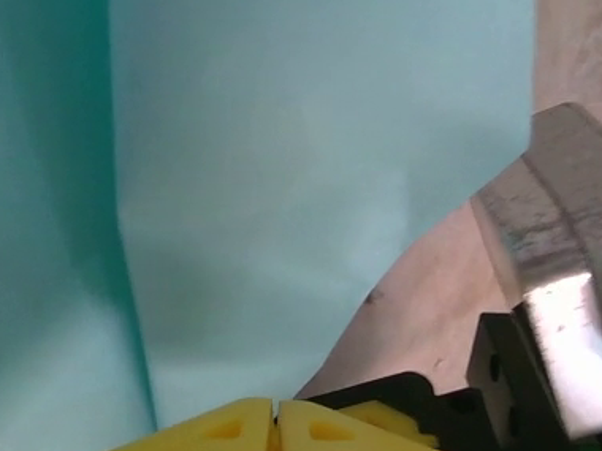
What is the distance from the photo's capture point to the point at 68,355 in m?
0.106

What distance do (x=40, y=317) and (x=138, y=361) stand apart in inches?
1.02

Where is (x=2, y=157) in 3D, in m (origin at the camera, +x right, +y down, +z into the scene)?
(-0.043, -0.010, 0.086)

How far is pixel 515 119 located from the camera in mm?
89

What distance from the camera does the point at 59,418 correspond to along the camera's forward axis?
10.8 centimetres

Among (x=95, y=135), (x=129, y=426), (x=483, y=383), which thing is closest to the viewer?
(x=95, y=135)

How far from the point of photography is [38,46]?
3.37 inches

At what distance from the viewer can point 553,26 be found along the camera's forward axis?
0.258 metres

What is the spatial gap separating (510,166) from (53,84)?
2.63 inches

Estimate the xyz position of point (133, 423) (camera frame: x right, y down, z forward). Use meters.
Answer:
(-0.033, 0.039, 0.124)

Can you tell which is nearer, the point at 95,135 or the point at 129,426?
the point at 95,135

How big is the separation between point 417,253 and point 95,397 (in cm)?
12.3

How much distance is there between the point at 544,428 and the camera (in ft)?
0.405

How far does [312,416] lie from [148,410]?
55 millimetres

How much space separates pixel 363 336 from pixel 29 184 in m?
0.127

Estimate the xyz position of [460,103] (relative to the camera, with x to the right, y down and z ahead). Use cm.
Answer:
(2.3, -1.8, 9.1)

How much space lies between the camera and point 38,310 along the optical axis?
99mm

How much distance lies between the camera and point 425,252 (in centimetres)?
21.5

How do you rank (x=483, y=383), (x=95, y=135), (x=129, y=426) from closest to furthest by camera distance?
(x=95, y=135) < (x=129, y=426) < (x=483, y=383)

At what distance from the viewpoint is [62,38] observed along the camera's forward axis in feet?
0.289

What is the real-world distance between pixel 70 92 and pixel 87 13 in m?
0.012

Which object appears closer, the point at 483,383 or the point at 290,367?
the point at 290,367
